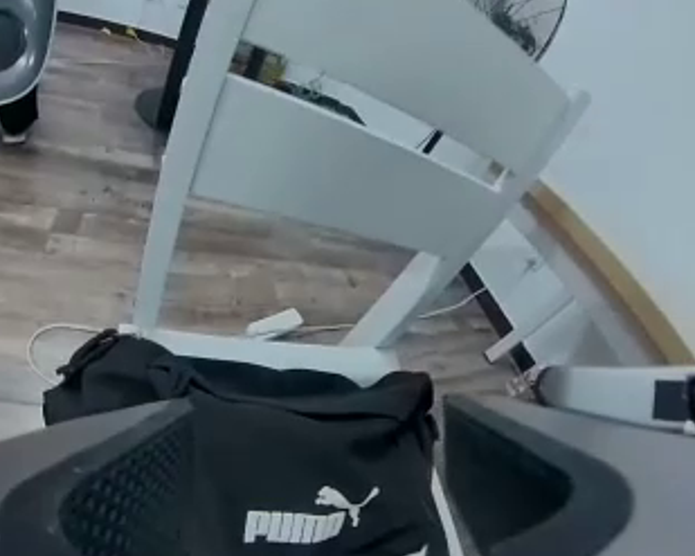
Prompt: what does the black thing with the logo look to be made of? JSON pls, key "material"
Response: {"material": "fabric"}

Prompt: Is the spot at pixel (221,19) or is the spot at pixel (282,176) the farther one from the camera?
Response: the spot at pixel (282,176)

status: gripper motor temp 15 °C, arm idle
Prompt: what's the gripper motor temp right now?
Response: The gripper motor is at 15 °C.

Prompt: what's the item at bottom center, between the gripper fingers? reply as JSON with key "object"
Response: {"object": "black Puma bag"}

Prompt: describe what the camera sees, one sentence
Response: A black Puma item sits on a white chair between the two gripper fingers, with a wood-look floor and some white cables behind it.

